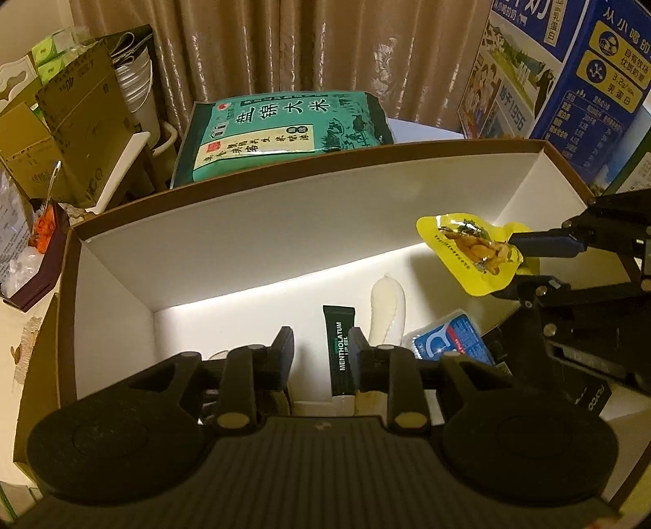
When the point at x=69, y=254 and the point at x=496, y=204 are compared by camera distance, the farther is the point at x=496, y=204.
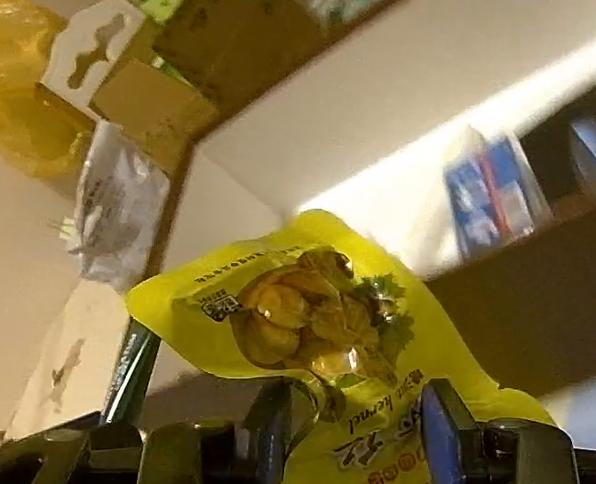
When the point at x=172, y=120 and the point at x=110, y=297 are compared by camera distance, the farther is the point at x=110, y=297.
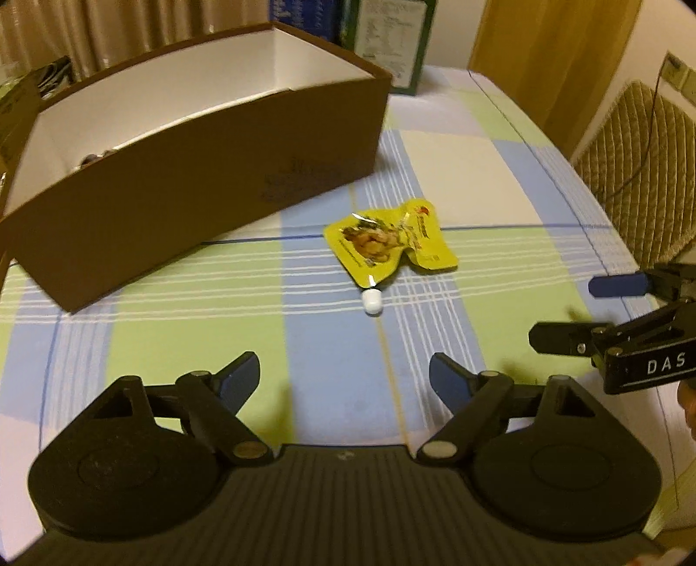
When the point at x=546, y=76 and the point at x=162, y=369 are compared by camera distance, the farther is the point at x=546, y=76.
